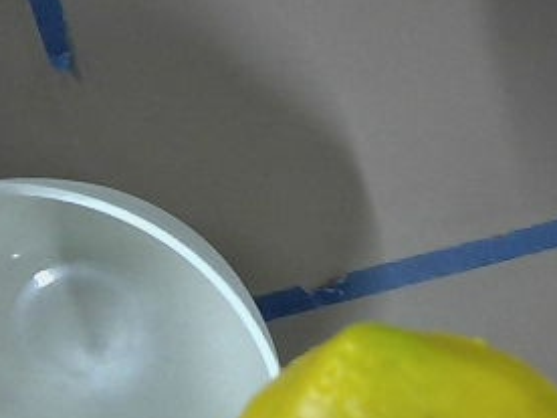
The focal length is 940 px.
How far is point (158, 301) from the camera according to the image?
1.091 ft

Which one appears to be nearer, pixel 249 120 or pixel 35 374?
pixel 249 120

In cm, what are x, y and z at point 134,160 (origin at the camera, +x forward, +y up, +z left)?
(32.2, 1.7, 4.9)

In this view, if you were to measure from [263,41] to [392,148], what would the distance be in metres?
0.06

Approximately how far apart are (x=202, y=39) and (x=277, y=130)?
0.127ft

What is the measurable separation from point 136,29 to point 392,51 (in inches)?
3.32

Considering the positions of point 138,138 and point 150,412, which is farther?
point 150,412

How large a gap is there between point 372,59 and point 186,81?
6.2cm

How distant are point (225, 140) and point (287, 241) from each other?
0.04 meters

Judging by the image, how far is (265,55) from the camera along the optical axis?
30.9cm

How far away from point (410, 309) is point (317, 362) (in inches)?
7.59

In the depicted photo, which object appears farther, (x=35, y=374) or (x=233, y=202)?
(x=35, y=374)

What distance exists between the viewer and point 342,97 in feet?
1.02

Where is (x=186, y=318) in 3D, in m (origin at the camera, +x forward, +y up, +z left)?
(0.330, -0.038, 0.032)

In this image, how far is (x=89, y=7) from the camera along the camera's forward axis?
30.9 centimetres

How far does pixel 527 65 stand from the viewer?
30.2 cm

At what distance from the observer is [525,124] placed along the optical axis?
308 mm

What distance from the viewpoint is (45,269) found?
0.34 meters

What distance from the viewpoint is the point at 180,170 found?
1.056 feet

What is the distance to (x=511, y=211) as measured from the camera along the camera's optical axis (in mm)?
316

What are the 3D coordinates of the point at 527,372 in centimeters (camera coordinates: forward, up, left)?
(14.1, -2.5, -3.8)
